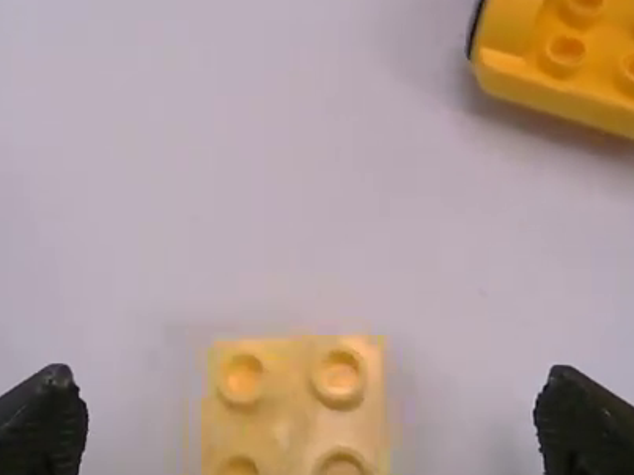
<question>How far would the fingers have to move in a straight line to touch the small yellow block near (298, 442)? A rough figure will do.</question>
<answer>Close to 7mm.</answer>
